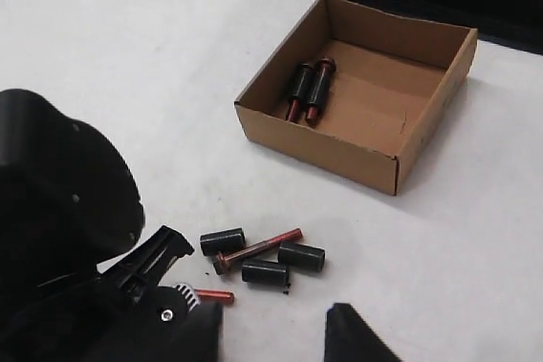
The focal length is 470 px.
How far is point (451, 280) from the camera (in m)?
0.33
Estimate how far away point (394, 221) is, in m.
0.36
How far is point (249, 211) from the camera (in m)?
0.39
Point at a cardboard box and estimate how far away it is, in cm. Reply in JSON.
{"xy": [438, 100], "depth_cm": 36.3}
